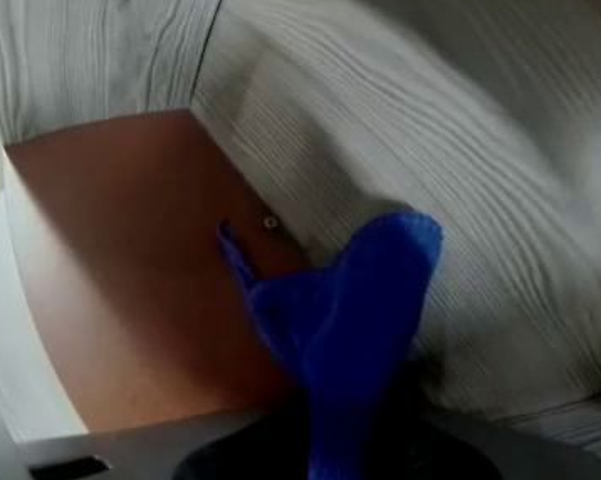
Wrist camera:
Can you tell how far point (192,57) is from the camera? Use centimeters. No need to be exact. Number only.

16

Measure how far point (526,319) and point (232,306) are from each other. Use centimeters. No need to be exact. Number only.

14

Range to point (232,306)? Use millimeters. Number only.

122

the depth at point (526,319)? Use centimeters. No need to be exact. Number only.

8

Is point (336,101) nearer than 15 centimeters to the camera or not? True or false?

true

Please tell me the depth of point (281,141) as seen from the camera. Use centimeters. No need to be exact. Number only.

14

